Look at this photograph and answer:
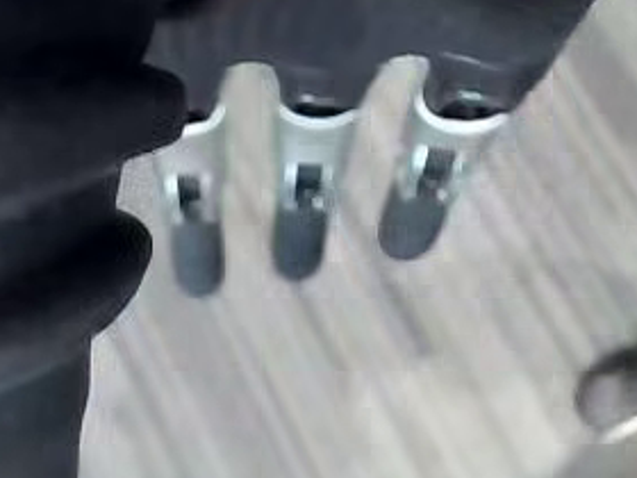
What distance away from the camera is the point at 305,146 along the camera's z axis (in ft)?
0.516

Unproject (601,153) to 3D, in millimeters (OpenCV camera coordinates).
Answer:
(216, -61, 577)

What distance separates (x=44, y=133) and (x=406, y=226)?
0.141 metres

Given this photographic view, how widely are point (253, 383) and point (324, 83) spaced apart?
528mm

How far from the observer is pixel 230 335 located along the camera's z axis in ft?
2.098

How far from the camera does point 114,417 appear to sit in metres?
0.663

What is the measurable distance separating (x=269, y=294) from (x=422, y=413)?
0.572 ft

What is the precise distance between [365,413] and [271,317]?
0.402 feet

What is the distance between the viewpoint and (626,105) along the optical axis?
580 millimetres

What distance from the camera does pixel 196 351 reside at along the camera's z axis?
0.647 m

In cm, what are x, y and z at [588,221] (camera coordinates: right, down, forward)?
(20.7, -1.0, 56.9)

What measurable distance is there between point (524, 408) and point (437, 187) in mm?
431

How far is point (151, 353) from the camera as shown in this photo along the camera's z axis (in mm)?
663

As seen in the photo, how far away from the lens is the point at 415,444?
22.41 inches

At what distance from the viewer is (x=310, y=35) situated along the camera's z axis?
0.344 ft

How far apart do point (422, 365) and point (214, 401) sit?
0.197m

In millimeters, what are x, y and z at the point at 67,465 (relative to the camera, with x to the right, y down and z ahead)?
(-27, 24, 67)

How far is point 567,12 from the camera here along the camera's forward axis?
0.363ft
